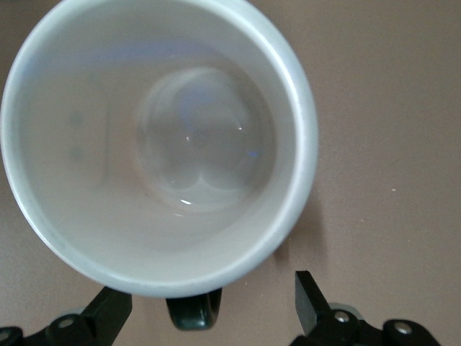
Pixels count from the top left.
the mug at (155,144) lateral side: left
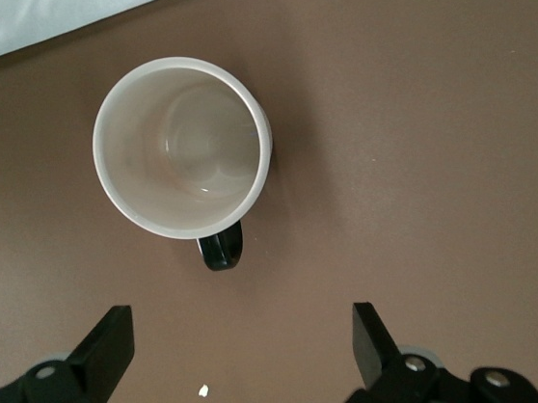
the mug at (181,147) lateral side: left
